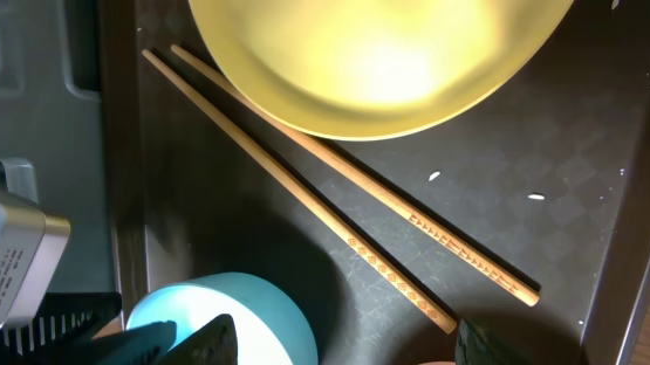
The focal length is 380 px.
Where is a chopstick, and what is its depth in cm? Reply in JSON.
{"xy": [474, 257], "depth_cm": 18.7}
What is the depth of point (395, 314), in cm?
21.2
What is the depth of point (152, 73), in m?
0.232
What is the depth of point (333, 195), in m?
0.210
